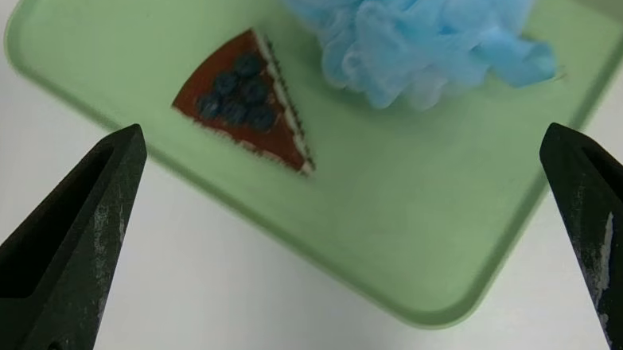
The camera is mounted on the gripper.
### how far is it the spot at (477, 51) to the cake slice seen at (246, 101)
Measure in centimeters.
13.1

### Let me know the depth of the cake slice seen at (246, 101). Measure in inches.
11.9

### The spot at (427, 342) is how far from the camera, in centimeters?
32.4

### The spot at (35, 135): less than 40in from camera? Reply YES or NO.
YES.

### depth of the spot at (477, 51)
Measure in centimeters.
27.4

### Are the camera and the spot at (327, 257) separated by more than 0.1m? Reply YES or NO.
YES.

